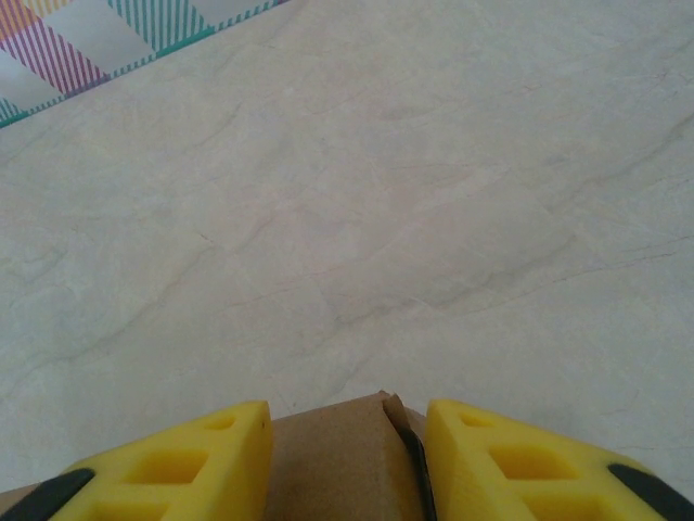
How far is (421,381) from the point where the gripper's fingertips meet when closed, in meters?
0.17

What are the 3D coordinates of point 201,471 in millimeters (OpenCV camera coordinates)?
(-21, 32, 64)

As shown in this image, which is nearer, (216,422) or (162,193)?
(216,422)

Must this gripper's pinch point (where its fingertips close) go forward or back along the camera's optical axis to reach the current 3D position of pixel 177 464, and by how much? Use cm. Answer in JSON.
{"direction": "back", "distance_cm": 2.0}

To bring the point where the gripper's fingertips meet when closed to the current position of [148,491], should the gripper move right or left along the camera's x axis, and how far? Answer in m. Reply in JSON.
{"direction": "left", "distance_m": 0.029}

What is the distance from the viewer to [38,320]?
42.5cm

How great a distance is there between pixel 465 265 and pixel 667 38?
0.19 meters

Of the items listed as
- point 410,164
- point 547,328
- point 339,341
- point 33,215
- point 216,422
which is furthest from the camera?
point 33,215

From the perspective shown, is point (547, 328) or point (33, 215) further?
point (33, 215)

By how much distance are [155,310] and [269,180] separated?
14.7 cm

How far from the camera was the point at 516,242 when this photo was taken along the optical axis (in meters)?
0.26

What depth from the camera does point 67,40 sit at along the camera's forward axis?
516 mm

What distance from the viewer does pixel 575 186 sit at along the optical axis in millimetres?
254

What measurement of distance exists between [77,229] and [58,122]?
204mm

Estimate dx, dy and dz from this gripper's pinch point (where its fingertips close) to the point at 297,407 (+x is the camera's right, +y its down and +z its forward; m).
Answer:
(-0.030, 0.060, 0.185)

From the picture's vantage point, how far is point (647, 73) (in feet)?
0.85

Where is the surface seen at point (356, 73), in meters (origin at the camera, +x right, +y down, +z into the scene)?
(0.012, -0.160, 0.361)

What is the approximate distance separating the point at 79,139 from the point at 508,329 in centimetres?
53.1

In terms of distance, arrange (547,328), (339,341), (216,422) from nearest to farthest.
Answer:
(216,422)
(547,328)
(339,341)

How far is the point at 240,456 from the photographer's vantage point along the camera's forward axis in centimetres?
7.0

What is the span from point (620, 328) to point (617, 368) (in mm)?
21

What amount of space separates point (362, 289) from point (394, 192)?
7.3cm

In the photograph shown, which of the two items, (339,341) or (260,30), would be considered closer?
(339,341)

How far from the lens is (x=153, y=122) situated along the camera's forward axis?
18.17 inches

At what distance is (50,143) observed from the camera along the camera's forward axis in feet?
1.79

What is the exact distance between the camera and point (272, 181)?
0.36 m

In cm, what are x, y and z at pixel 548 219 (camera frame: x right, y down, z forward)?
(12.3, -2.5, 25.3)
